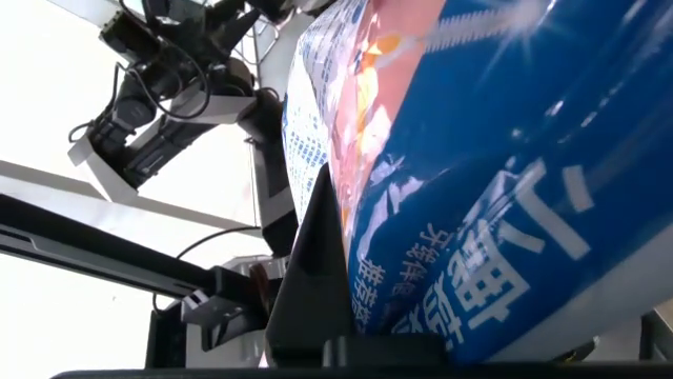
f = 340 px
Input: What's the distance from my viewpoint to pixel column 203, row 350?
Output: 19.6 inches
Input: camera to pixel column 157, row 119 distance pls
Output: 24.2 inches
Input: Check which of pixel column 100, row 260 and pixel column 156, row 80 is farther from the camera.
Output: Pixel column 156, row 80
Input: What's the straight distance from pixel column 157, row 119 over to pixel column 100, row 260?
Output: 14.2 inches
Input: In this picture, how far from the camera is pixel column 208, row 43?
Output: 21.2 inches
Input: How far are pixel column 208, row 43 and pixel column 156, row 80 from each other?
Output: 4.0 inches
